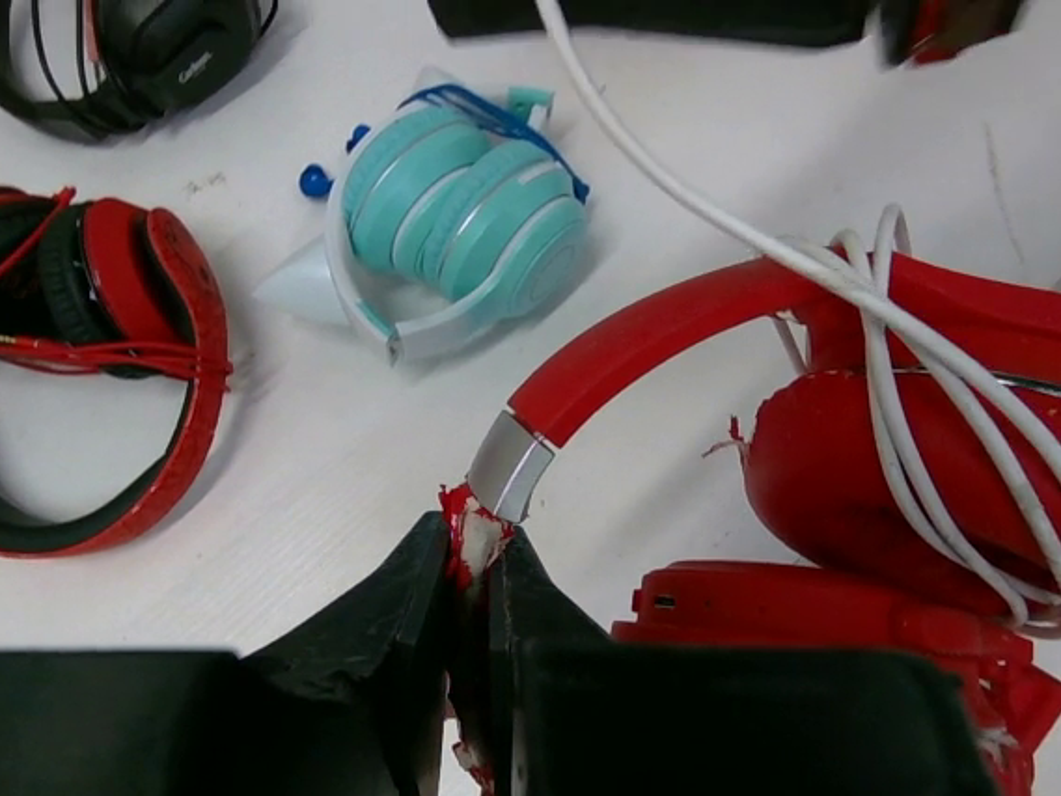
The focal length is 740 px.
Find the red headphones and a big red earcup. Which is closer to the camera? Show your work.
Red headphones: at (47, 284), depth: about 32.4 cm
Big red earcup: at (819, 493), depth: about 14.1 cm
Comparison: 14.1 < 32.4
Closer to the camera: big red earcup
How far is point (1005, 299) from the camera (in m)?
0.12
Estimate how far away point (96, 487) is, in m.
0.39
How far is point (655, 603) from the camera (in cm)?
14.8
